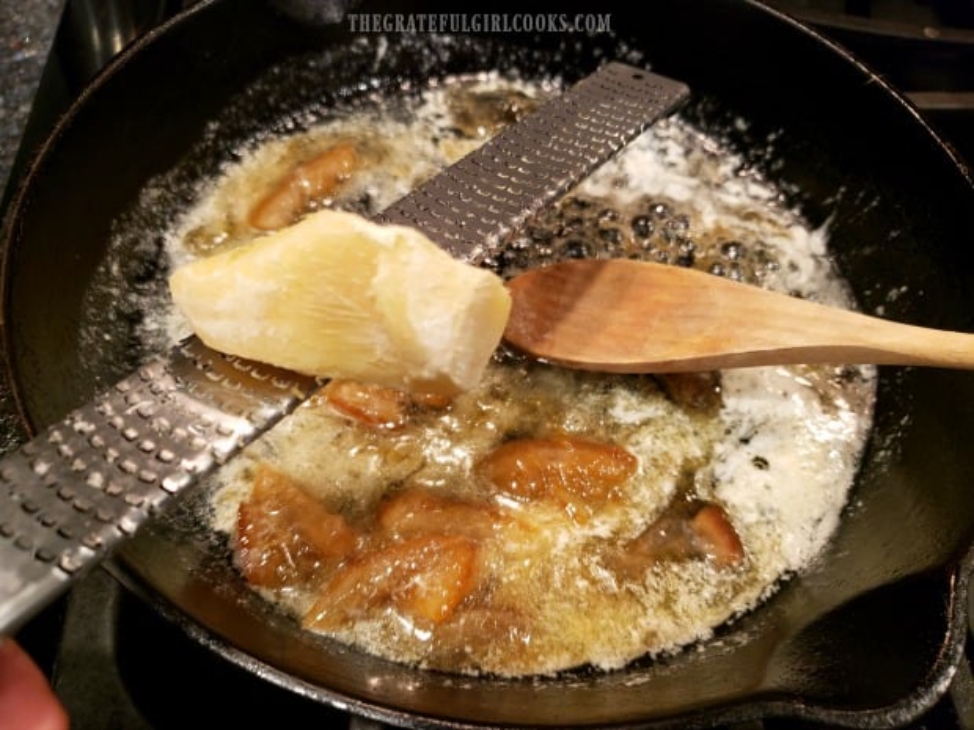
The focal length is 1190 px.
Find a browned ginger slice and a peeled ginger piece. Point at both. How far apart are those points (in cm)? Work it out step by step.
Browned ginger slice: at (399, 581), depth ≈ 31.0 cm
Peeled ginger piece: at (349, 305), depth ≈ 27.3 cm
Offset in the image plane ≈ 7.1 cm
Depth offset = 31.0 - 27.3 = 3.7 cm
Straight-line distance = sqrt(offset in the image plane^2 + depth offset^2) = sqrt(7.1^2 + 3.7^2) = 8.0 cm
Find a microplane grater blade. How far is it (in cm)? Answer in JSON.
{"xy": [534, 159], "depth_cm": 35.1}
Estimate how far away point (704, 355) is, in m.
0.331
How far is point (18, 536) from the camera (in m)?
0.247
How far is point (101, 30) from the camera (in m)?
0.436
